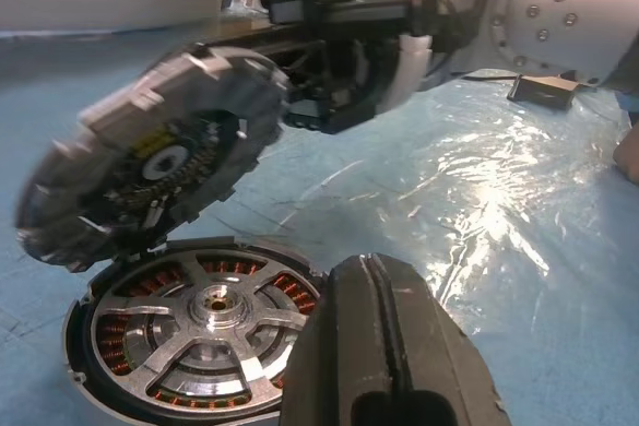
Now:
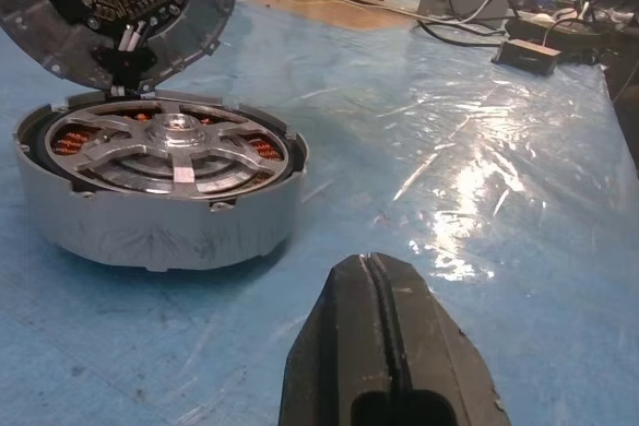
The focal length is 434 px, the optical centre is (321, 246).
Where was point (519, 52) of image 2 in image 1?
[535, 88]
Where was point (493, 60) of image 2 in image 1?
[509, 97]
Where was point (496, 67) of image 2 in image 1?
[513, 105]
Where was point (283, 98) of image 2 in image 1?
[303, 186]
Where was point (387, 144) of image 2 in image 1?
[413, 239]
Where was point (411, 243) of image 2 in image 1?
hidden
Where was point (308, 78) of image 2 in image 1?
[326, 152]
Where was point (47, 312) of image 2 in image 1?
out of view
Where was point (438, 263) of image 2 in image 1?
hidden
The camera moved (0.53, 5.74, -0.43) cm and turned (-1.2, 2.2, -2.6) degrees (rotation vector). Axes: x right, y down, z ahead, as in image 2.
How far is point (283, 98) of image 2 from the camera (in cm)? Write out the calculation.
Match in image 1: (303, 186)
Lens distortion: small
Without the rotation = (303, 186) rotated by (1.2, -2.2, 2.6) degrees = (289, 175)
Disparity in y = 175 - 98 = 77 px
Pixels from centre = 175 - 246 = -71 px
Depth = (focal length * move down - pixels from centre * move ahead) / disparity = (434 * 5.74 - (-71) * (-0.43)) / 77 = (2491.16 - 30.53) / 77 = 2460.63 / 77 = 32.0 cm
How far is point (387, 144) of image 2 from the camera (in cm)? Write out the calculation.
Match in image 1: (413, 239)
Lens distortion: small
Without the rotation = (413, 239) rotated by (1.2, -2.2, 2.6) degrees = (396, 234)
Disparity in y = 234 - 144 = 90 px
Pixels from centre = 234 - 246 = -12 px
Depth = (focal length * move down - pixels from centre * move ahead) / disparity = (434 * 5.74 - (-12) * (-0.43)) / 90 = (2491.16 - 5.16) / 90 = 2486 / 90 = 27.6 cm
